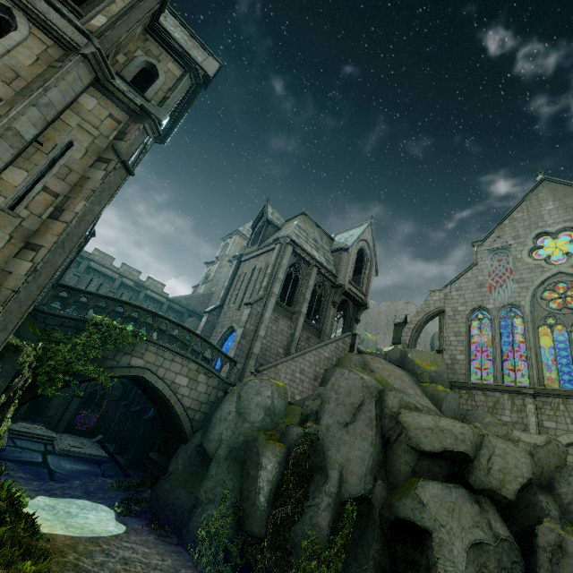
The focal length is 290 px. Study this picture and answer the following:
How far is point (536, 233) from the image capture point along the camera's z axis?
82.5 ft

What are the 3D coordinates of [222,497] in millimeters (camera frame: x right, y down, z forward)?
(-2481, 8170, 11102)

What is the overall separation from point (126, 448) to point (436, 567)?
19905 millimetres

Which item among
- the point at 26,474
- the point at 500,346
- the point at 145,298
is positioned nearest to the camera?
the point at 26,474

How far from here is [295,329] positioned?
22.5m

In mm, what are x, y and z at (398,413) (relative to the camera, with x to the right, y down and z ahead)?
(4525, 5102, 11539)

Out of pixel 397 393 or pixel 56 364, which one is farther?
pixel 397 393

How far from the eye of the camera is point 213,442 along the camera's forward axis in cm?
1259

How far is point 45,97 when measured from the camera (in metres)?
8.28

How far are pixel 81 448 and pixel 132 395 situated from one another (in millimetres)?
4579

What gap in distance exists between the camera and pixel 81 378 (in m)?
11.0

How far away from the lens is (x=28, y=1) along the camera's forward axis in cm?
841

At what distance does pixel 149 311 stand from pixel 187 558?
31.3 feet

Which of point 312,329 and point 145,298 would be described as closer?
point 312,329

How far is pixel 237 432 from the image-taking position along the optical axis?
12570 millimetres

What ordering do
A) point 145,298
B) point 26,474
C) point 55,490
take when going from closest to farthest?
point 55,490
point 26,474
point 145,298

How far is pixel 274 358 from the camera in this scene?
21016 millimetres

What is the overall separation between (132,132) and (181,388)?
10.8 meters

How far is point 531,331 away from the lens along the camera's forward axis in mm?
21891

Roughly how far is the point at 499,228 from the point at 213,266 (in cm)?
3789

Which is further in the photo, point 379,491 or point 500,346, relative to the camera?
point 500,346

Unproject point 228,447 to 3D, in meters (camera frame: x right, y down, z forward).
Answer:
(-2.48, 6.90, 12.30)

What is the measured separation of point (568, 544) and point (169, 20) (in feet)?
90.0
